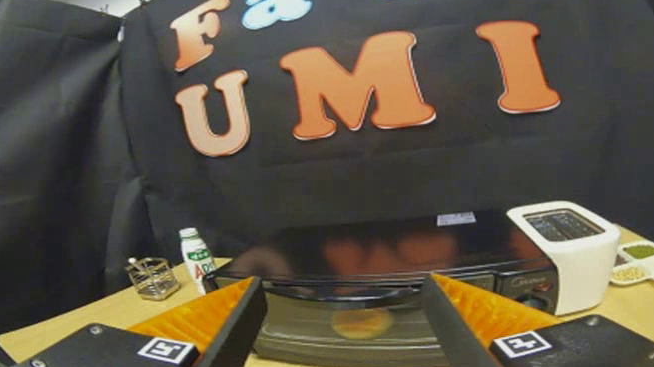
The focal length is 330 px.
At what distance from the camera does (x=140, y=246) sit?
1.12 meters

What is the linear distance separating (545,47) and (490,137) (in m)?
0.29

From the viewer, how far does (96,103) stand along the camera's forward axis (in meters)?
0.92

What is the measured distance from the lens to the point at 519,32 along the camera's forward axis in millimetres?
576

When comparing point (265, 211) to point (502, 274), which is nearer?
point (502, 274)

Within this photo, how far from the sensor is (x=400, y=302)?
25.6 cm

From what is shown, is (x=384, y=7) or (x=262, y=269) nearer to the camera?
(x=262, y=269)

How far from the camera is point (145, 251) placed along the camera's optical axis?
1132mm

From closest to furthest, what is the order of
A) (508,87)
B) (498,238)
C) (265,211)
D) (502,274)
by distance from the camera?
(502,274), (498,238), (508,87), (265,211)

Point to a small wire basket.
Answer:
[153,277]

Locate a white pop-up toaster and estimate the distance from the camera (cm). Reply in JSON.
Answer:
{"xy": [568, 255], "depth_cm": 29.3}

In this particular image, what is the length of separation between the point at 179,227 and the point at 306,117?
0.67 m

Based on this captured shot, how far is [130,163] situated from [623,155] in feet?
5.12

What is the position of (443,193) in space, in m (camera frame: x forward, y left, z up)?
(0.739, -0.276, -0.030)

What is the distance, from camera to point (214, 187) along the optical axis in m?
0.97

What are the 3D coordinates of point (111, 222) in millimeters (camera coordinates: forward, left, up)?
(1044, 821, -181)

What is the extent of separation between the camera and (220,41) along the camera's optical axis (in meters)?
0.84

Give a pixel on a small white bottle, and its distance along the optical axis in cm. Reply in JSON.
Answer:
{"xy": [197, 259], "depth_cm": 61.3}

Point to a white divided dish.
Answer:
[643, 262]

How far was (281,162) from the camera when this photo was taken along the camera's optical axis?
2.839 feet

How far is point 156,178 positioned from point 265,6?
0.75m
